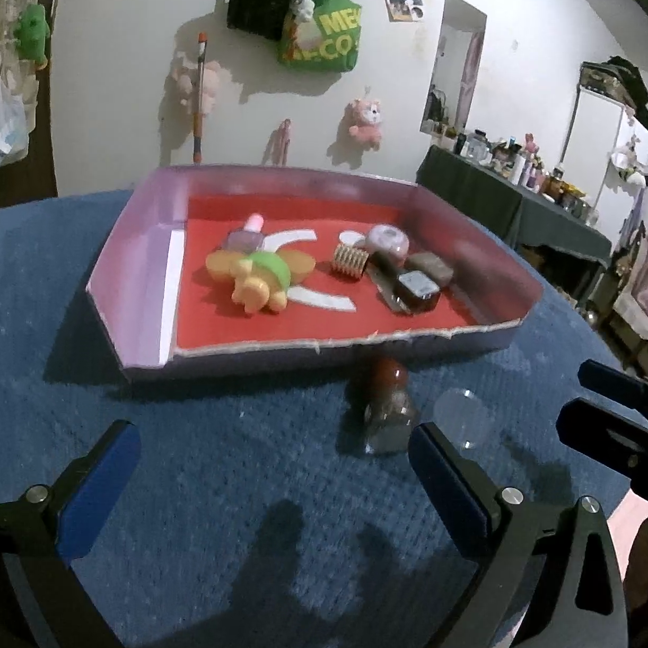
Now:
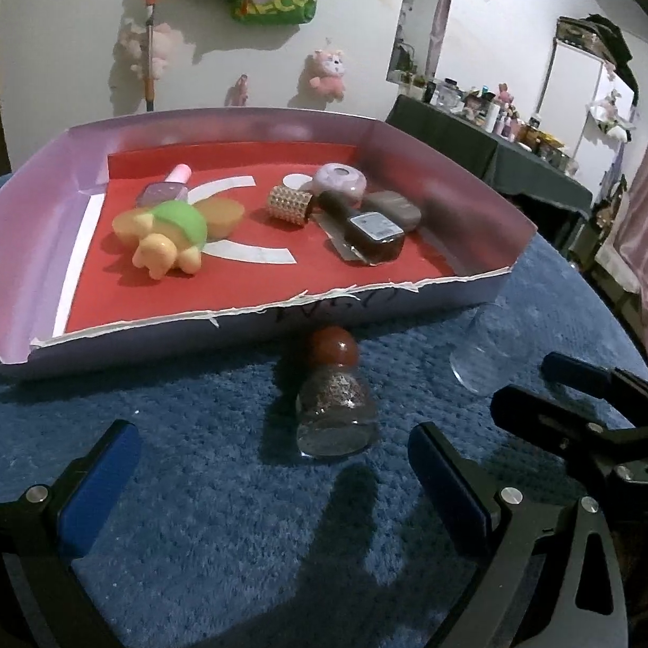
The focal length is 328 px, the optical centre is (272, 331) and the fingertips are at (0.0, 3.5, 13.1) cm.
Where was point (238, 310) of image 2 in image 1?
[334, 343]
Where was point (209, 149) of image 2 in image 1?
[275, 201]
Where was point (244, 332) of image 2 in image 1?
[326, 359]
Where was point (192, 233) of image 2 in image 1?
[282, 279]
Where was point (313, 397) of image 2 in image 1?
[378, 408]
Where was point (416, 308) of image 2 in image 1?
[449, 350]
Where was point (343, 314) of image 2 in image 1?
[397, 351]
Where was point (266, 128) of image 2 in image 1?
[323, 187]
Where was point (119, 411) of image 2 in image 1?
[227, 412]
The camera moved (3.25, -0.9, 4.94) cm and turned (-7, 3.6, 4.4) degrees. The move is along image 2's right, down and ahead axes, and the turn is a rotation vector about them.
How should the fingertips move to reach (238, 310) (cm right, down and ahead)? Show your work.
In image 1: (334, 343)
Lens distortion: small
Without the rotation = (334, 343) rotated by (7, -3.6, -4.4) degrees = (312, 299)
Disparity in x = 312 − 238 = 74 px
Pixels from centre = 312 − 272 = 40 px
Depth = (focal length × move right − pixels from centre × move ahead) / disparity = (328 × 3.25 − 40 × 4.94) / 74 = (1066 − 197.6) / 74 = 868.4 / 74 = 11.7 cm
Right of the camera = (x − centre x) × depth / focal length = (238 − 272) × 11.7 / 328 = -1.2 cm
Down from the camera = (y − centre y) × depth / focal length = (310 − 331) × 11.7 / 328 = -0.7 cm
Offset = (right, down, depth) − fingertips = (-1.2, -0.7, 11.7) − (0.0, 3.5, 13.1) = (-1.2, -4.2, -1.4) cm
Between the fingers? no
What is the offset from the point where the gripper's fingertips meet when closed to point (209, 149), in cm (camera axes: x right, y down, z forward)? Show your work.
In image 1: (275, 201)
Lens distortion: too large to triangulate
Estimated depth ≈ 26.7 cm
Right of the camera ≈ -5.8 cm
Down from the camera ≈ -16.9 cm
Offset = (right, down, depth) − fingertips = (-5.8, -16.9, 26.7) − (0.0, 3.5, 13.1) = (-5.8, -20.4, 13.6) cm
Between the fingers? no
